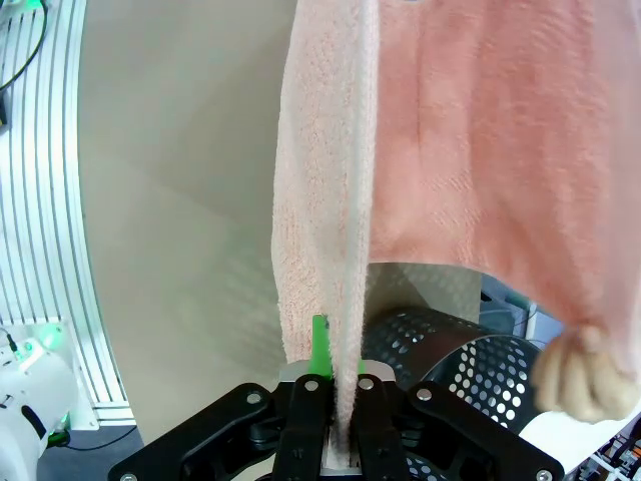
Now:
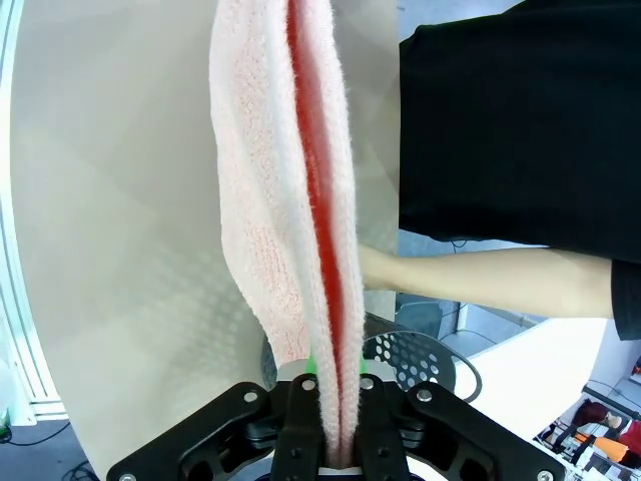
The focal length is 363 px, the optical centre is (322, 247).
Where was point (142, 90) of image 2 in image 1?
[222, 90]
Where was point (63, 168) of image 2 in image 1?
[140, 169]
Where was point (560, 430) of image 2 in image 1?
[619, 443]
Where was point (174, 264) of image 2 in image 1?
[258, 267]
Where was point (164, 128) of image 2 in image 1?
[247, 128]
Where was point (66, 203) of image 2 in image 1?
[143, 204]
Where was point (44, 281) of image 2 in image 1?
[118, 284]
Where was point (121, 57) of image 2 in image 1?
[198, 56]
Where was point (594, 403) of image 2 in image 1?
out of view
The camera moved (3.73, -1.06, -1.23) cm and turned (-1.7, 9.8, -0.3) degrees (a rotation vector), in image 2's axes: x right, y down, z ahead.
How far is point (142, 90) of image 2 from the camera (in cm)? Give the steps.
In image 1: (222, 90)
Lens distortion: too large to triangulate
Estimated depth ≈ 40.4 cm
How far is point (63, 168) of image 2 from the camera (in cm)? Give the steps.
In image 1: (140, 169)
Lens distortion: too large to triangulate
Estimated depth ≈ 37.9 cm
